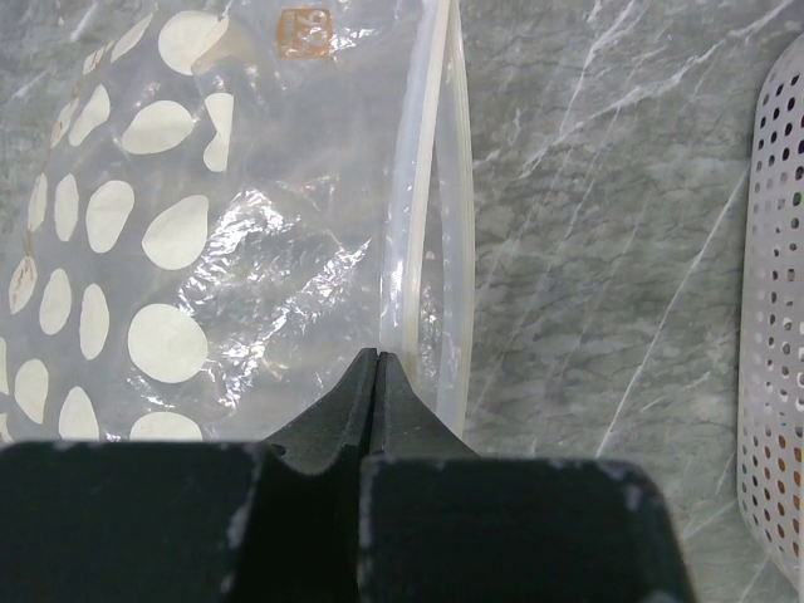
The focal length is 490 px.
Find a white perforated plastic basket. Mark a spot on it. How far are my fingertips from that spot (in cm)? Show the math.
Where the fingertips would meet: at (380, 363), depth ≈ 14.9 cm
White perforated plastic basket: at (771, 342), depth ≈ 23.6 cm
Ahead = object depth - fingertip depth = 23.6 - 14.9 = 8.7 cm
Right of the fingertips ≈ 18.6 cm
Down from the fingertips ≈ 0.1 cm
Total distance = √(ahead² + right² + down²) = √(8.7² + 18.6² + 0.1²) = 20.5 cm
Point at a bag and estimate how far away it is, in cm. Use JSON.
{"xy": [233, 226], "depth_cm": 22.5}
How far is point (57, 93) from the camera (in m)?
0.271
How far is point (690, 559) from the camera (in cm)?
30.0
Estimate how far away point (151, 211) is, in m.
0.223
